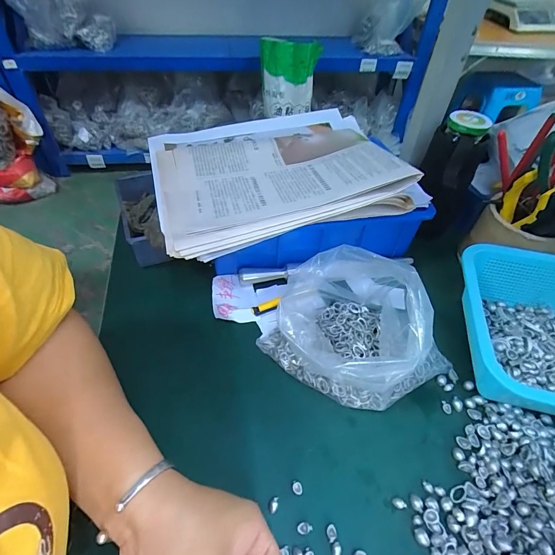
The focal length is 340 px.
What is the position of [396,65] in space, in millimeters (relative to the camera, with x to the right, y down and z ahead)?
(522, -925, 1483)

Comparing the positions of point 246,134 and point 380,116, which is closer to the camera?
point 246,134

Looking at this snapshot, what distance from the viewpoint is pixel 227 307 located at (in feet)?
1.331

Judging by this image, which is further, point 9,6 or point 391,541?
point 9,6

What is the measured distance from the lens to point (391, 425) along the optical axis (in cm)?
33.1

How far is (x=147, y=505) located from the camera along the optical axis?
204mm

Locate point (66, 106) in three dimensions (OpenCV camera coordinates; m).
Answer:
(-1.321, -1.072, 2.122)

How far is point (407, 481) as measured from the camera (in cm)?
29.7

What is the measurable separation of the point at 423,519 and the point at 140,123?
224.8 cm

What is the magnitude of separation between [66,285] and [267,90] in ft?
4.803

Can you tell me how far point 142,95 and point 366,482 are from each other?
239.2 centimetres

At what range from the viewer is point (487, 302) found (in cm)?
42.1

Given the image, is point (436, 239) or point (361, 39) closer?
point (436, 239)

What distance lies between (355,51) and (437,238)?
134.1 centimetres

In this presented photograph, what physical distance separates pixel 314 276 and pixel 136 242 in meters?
0.215

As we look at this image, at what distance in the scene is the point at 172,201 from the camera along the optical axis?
1.306ft

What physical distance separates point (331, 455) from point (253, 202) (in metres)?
0.270

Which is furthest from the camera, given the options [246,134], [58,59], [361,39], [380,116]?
[58,59]

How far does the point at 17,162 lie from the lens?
1771 millimetres

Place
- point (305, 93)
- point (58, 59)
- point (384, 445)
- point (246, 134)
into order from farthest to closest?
point (58, 59) → point (305, 93) → point (246, 134) → point (384, 445)

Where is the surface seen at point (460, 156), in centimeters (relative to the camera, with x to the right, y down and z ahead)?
(21.2, -14.0, 39.4)

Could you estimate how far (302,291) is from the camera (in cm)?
38.7

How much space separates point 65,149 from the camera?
199.6 cm
